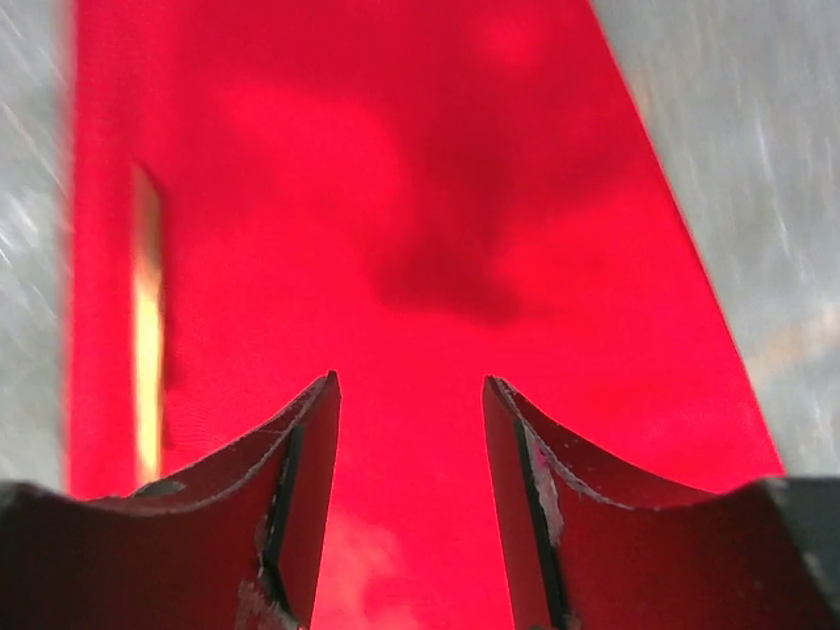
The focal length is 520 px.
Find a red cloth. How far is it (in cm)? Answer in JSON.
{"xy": [418, 202], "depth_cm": 16.5}
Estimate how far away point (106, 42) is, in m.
0.150
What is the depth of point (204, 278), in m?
0.178
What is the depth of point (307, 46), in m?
0.150
